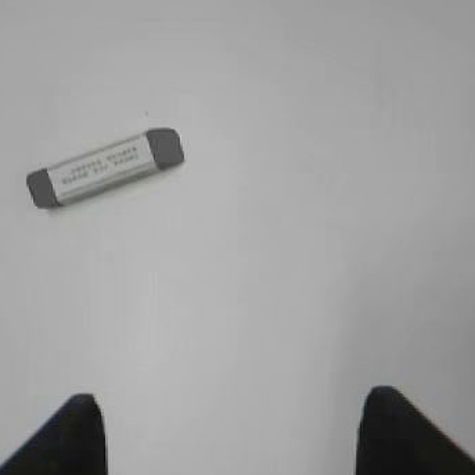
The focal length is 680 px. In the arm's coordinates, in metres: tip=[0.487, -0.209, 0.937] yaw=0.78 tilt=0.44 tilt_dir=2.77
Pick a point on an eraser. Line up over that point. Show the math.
Eraser: pixel (75, 179)
Going straight down, the gripper lands at: (298, 356)
Offset right in the image ≈ -0.088 m
Offset up in the image ≈ 0.072 m
Image right, in the arm's axes = (cos(yaw), sin(yaw)) = (cos(0.78), sin(0.78)) = (0.711, 0.703)
Image up, in the arm's axes = (-sin(yaw), cos(yaw)) = (-0.703, 0.711)
Move = offset right × image right + offset up × image up = -0.088 × (0.711, 0.703) + 0.072 × (-0.703, 0.711) = (-0.113, -0.011) m
New position = tip + move = (0.487, -0.209) + (-0.113, -0.011) = (0.374, -0.220) m
Distance to move = √((-0.113)² + (-0.011)²) = 0.114 m
Lined up before the move (within 0.02 m)? 0.114 ≥ 0.02, so no
